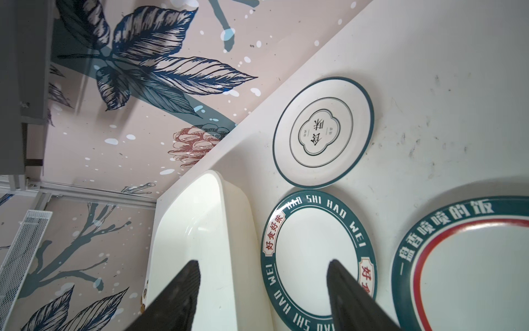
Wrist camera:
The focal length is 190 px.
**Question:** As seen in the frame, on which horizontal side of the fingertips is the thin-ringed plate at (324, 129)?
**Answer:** right

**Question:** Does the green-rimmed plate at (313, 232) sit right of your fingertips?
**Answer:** Yes.

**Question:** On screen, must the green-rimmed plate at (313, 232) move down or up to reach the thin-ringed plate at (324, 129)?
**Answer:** up

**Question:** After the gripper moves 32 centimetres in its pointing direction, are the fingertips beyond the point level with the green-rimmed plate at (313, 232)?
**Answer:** Yes.

